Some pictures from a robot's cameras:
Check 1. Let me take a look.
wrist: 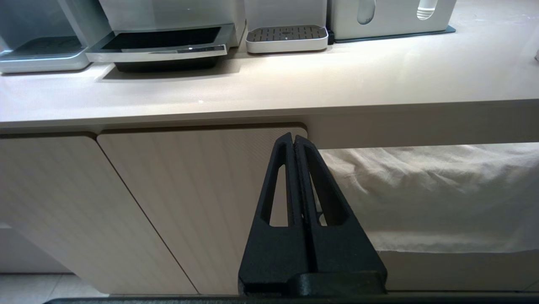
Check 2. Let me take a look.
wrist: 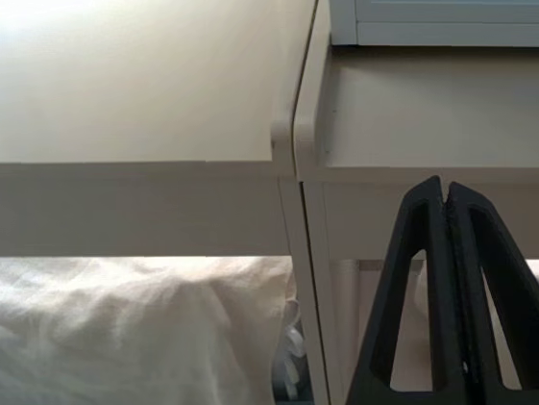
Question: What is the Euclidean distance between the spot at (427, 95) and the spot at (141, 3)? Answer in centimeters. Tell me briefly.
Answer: 33.0 cm

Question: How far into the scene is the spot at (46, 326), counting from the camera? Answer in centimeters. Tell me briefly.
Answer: It's roughly 80.5 cm from the lens.

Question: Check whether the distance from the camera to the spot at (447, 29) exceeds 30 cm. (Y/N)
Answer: Y

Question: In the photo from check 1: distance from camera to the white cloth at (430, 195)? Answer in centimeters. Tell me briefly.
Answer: 77.6 cm or so.

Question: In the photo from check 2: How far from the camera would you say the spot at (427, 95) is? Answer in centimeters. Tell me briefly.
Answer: It's roughly 48.8 cm from the lens.

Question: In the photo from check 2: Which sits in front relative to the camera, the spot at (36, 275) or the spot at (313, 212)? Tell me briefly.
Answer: That would be the spot at (313, 212).

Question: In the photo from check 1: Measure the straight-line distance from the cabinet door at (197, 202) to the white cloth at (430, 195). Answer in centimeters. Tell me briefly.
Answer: Around 63.7 cm, point to point.

